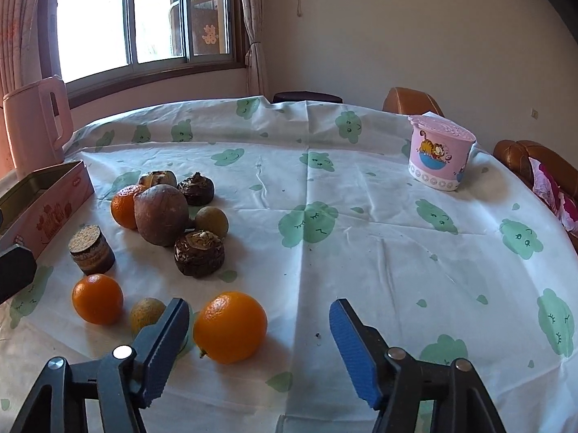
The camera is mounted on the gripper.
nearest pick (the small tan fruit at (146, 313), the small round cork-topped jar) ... The small tan fruit.
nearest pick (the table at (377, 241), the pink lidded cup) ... The table.
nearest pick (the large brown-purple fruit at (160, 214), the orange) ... The orange.
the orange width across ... 3.5 cm.
